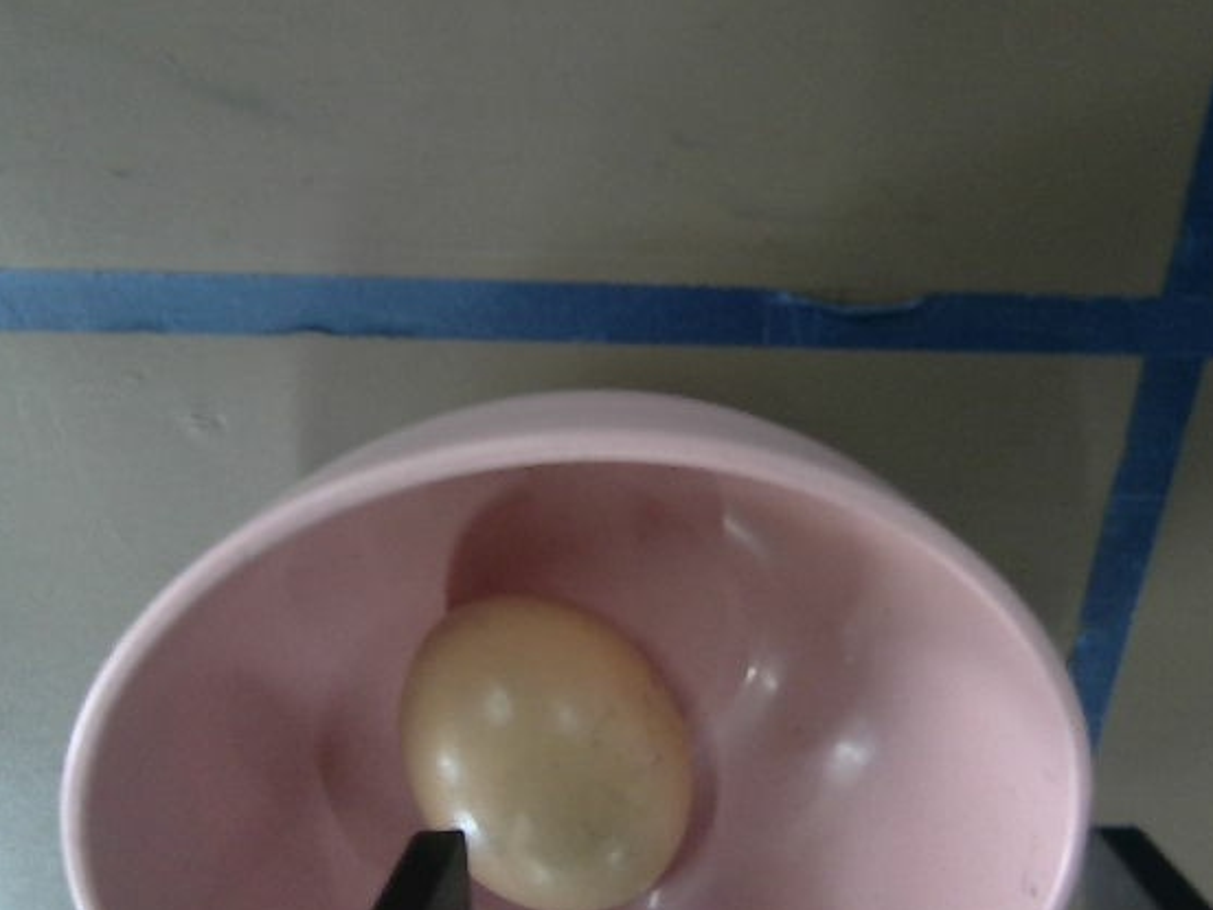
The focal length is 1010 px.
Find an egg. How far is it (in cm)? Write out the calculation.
Location: (542, 735)
Edges: (404, 755), (689, 755)
Span in the image = 689 - 404 = 285 px
Physical span ≈ 4.7 cm
Depth = focal length * physical span / span in the image = 1010 * 4.7 / 285 = 16.7 cm
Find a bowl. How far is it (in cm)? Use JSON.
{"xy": [880, 856], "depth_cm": 16.7}
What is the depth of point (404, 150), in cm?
14.5
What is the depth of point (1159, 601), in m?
0.18
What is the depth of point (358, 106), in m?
0.14
